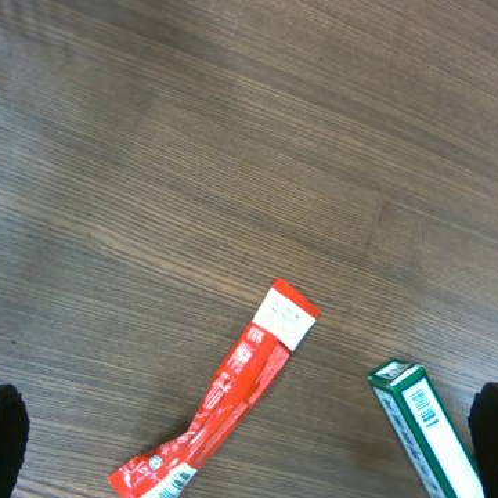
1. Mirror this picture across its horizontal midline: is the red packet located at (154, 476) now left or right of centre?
left
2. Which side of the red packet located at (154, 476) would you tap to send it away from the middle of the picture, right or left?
right
